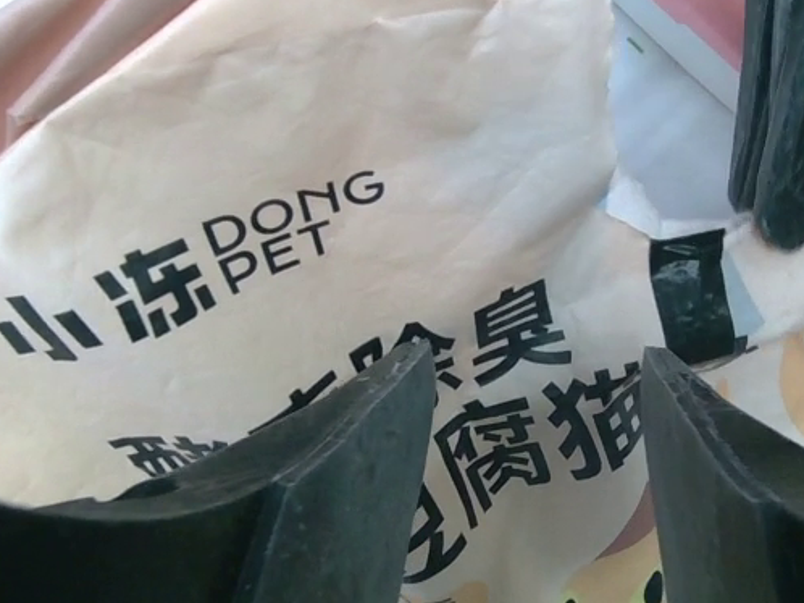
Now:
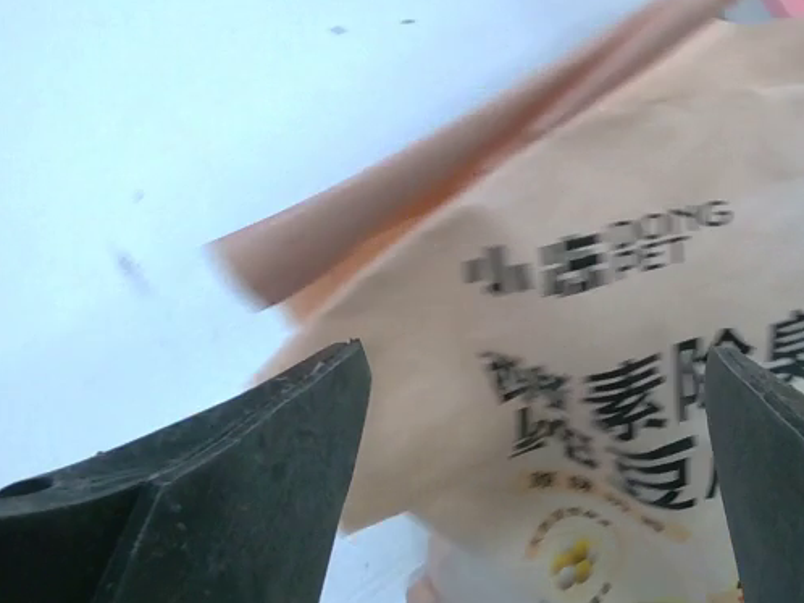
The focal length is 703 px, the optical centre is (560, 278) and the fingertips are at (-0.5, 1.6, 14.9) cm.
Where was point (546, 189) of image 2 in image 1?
[69, 198]
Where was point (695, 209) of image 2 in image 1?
[327, 187]
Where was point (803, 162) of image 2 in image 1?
[473, 111]
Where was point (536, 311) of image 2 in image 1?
[136, 364]
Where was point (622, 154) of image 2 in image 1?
[185, 131]
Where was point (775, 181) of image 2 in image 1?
[439, 140]
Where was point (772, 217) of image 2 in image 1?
[446, 184]
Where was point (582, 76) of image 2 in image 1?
[72, 27]
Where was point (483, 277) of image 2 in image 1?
[32, 340]
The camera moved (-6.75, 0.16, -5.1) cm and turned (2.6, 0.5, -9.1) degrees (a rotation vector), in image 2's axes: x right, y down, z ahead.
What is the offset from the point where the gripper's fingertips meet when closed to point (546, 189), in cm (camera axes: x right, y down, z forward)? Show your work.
In image 1: (69, 198)
Lens distortion: small
With the camera's turn undone = (69, 198) rotated by (-2.6, -0.5, 9.1) degrees = (79, 153)
Shift in x = 79 - 546 = -467 px
Pixels from centre = 79 - 560 = -481 px
Depth = (focal length * move right - pixels from centre * move ahead) / shift = (703 * (-6.75) - (-481) * (-5.1)) / (-467) = (-4745.25 - 2453.1) / (-467) = -7198.35 / (-467) = 15.4 cm
Right of the camera = (x - centre x) * depth / focal length = (546 - 560) * 15.4 / 703 = -0.3 cm
Down from the camera = (y - centre y) * depth / focal length = (189 - 278) * 15.4 / 703 = -1.9 cm
Offset = (right, down, depth) - fingertips = (-0.3, -1.9, 15.4) - (-0.5, 1.6, 14.9) = (0.2, -3.5, 0.5) cm
Between the fingers? no
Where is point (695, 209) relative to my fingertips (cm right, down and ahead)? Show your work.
In image 1: (327, 187)
Lens distortion: small
With the camera's turn undone = (327, 187) rotated by (-2.6, -0.5, 9.1) degrees = (336, 183)
Shift in x = 336 - 695 = -359 px
Pixels from centre = 336 - 560 = -224 px
Depth = (focal length * move right - pixels from centre * move ahead) / shift = (703 * (-6.75) - (-224) * (-5.1)) / (-359) = (-4745.25 - 1142.4) / (-359) = -5887.65 / (-359) = 16.4 cm
Right of the camera = (x - centre x) * depth / focal length = (695 - 560) * 16.4 / 703 = 3.1 cm
Down from the camera = (y - centre y) * depth / focal length = (209 - 278) * 16.4 / 703 = -1.6 cm
Offset = (right, down, depth) - fingertips = (3.1, -1.6, 16.4) - (-0.5, 1.6, 14.9) = (3.6, -3.2, 1.5) cm
Between the fingers? no
